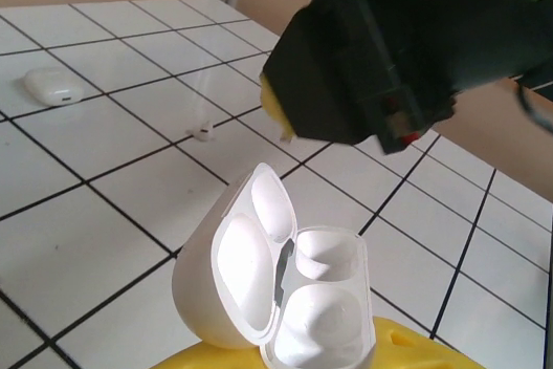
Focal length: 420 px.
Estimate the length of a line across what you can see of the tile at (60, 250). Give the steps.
Physical span ≈ 9.2 cm
Edge pixels: (6, 289), (115, 211)
Span in the image = sqrt((115 - 6)^2 + (289 - 211)^2) = 134 px
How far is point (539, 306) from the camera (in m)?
0.427
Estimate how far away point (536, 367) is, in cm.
36.1
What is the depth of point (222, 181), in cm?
39.9
